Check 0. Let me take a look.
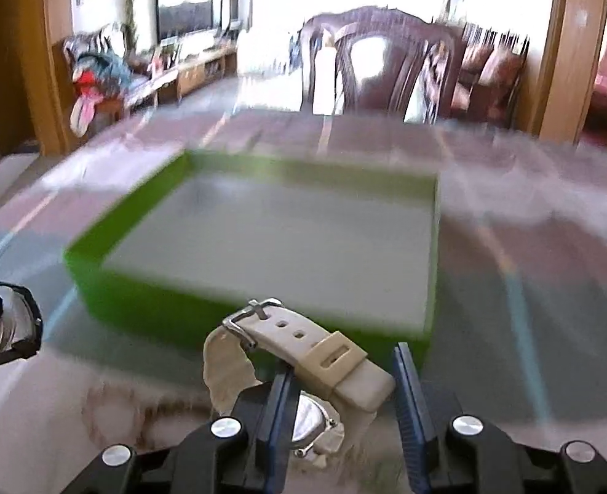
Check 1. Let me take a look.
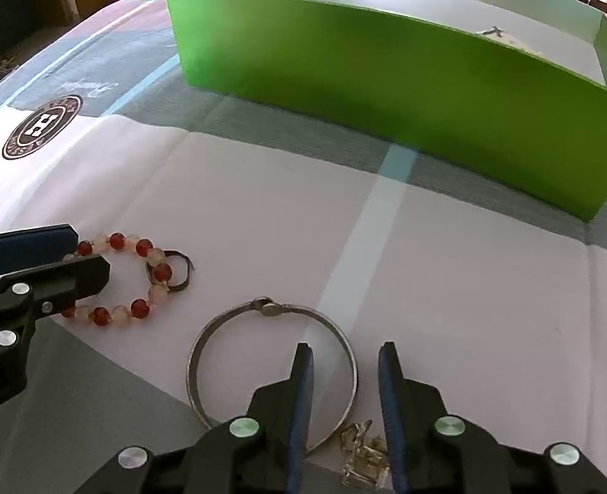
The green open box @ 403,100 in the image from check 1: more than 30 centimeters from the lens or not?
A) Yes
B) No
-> B
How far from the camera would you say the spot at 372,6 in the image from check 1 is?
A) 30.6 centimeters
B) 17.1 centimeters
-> A
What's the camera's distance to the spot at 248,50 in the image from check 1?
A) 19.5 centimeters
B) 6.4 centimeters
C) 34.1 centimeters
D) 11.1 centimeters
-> A
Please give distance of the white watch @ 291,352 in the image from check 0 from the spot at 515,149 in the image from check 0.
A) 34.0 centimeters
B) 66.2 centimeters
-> B
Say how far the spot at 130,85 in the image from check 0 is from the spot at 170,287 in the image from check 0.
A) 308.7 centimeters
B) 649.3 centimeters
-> A
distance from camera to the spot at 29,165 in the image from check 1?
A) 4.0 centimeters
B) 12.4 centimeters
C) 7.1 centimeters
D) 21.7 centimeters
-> D
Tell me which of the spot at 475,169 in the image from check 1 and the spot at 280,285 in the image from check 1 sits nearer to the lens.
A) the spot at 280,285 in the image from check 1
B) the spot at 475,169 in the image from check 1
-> A
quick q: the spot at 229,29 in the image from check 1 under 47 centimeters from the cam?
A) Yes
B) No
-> A
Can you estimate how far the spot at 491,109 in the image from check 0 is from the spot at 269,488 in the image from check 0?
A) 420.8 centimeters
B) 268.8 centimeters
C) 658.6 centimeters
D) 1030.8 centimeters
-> B
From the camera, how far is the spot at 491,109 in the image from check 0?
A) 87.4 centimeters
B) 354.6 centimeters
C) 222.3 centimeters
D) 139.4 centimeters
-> C
